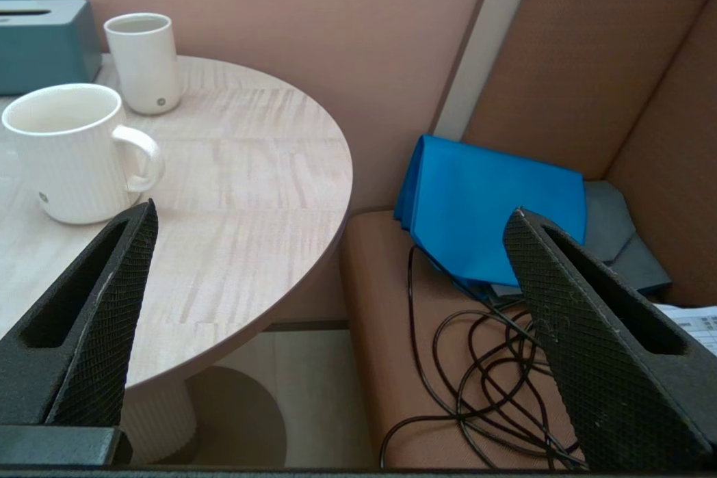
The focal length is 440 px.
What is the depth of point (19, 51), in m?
0.54
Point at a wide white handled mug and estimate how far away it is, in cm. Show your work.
Pixel: (70, 150)
Opposite edges: (28, 179), (122, 124)
Span in the image = sqrt((122 - 28)^2 + (179 - 124)^2) = 109 px
Physical span ≈ 9.0 cm
Depth = focal length * physical span / span in the image = 440 * 9.0 / 109 = 36.3 cm
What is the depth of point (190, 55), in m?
0.73
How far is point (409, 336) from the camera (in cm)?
65.8
